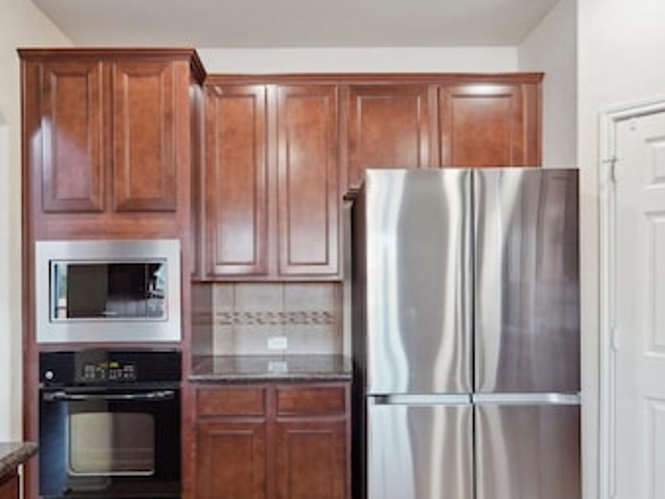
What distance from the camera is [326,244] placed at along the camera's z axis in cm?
329

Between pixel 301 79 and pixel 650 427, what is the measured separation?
7.89ft

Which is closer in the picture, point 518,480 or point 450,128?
point 518,480

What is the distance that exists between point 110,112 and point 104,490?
5.92 ft

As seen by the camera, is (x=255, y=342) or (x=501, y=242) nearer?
(x=501, y=242)

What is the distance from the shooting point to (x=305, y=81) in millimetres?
3334

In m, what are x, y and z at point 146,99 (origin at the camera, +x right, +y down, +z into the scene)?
(-0.90, -0.72, 2.88)

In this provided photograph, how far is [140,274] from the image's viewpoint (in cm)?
282

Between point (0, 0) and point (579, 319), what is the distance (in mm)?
2913

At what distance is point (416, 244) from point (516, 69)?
5.51 feet

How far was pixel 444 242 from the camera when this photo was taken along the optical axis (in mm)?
2534

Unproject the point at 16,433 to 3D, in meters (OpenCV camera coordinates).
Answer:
(-1.48, 0.86, 2.68)

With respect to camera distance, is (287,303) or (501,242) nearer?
(501,242)

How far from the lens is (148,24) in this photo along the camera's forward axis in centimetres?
325

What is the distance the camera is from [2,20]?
8.84ft

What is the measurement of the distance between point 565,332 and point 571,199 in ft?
1.85

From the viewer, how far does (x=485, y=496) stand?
98.4 inches

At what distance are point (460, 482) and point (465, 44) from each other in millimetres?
2468

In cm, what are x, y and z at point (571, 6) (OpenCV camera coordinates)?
(113, -114, 294)

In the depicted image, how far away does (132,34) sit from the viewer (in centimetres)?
337

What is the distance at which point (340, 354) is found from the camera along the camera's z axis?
3555 mm
